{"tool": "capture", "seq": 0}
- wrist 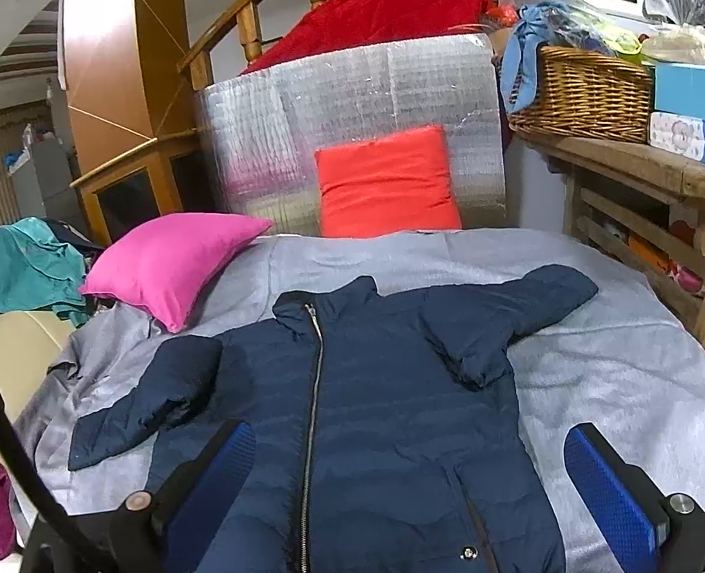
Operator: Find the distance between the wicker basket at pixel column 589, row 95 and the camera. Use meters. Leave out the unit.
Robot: 0.610
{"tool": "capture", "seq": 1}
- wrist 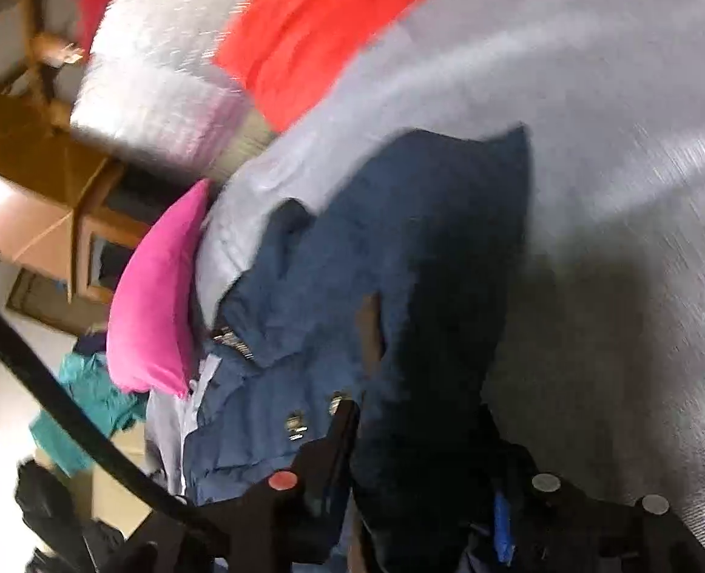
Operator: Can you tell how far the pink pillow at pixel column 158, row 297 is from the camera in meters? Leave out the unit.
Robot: 0.586
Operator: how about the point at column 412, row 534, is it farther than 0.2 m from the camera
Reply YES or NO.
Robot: NO
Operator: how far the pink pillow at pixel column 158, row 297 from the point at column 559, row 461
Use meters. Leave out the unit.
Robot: 0.634
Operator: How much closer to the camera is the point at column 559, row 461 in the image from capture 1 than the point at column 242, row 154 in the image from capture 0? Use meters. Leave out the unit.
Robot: 1.088
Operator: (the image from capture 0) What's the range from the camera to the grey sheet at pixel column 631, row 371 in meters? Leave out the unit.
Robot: 0.369
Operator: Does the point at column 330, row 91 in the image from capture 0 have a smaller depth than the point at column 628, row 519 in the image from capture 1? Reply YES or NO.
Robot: NO
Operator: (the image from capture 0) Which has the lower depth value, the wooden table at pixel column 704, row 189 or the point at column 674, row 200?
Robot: wooden table at pixel column 704, row 189
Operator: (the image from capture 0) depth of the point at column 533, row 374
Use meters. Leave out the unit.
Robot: 0.427
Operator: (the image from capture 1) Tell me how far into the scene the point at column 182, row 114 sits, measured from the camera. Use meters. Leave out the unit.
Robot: 0.842
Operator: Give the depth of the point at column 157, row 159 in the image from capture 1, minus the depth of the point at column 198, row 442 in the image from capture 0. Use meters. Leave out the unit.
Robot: 0.513
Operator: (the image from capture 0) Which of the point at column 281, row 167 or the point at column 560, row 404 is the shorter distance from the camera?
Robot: point at column 560, row 404
